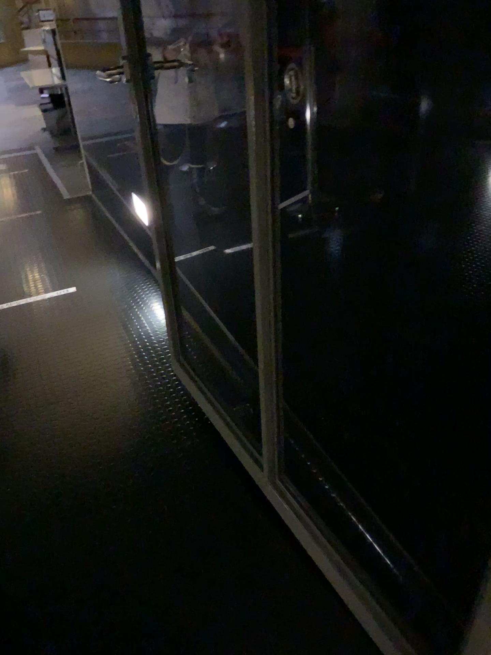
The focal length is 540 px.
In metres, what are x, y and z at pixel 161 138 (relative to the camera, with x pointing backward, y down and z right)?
(-1.41, -0.47, -0.22)

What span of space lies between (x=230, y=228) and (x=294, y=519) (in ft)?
2.52

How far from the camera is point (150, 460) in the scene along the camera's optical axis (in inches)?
69.2

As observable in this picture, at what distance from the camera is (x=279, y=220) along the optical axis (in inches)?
41.3

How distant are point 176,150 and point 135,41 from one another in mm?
335

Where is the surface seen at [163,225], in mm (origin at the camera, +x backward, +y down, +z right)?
(-1634, -286, -243)

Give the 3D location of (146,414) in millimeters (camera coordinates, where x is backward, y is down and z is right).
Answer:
(-1964, 340, -356)

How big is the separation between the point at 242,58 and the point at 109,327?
1.79 meters

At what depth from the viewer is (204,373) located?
1849mm

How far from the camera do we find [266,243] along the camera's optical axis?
1.09 metres

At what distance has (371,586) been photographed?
1212 millimetres

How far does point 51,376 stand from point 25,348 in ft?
1.03

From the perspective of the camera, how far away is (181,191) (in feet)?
4.80

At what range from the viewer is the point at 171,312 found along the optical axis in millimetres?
1942

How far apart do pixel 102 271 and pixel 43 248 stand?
2.15 ft

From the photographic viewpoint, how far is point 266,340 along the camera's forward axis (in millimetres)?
1243

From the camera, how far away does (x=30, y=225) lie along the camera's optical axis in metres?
3.95
